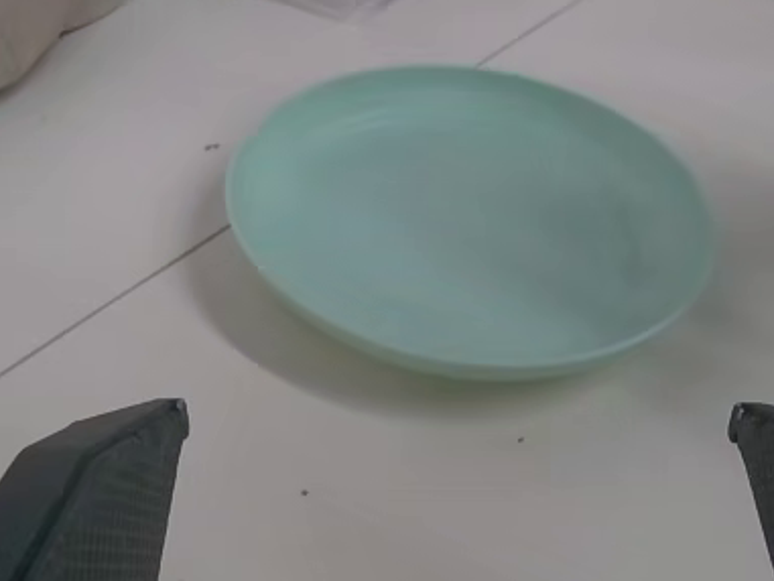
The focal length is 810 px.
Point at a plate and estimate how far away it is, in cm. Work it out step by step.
Position in the image: (468, 212)
Opposite edges: (225, 191), (715, 258)
Size in the image = √((715 − 225)² + (258 − 191)²) = 495 px
Physical size ≈ 18.7 cm
Distance = focal length × physical size ÷ size in the image = 810 × 18.7 ÷ 495 = 30.6 cm
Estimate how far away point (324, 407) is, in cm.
26.6
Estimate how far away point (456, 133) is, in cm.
37.6
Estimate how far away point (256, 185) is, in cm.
32.7
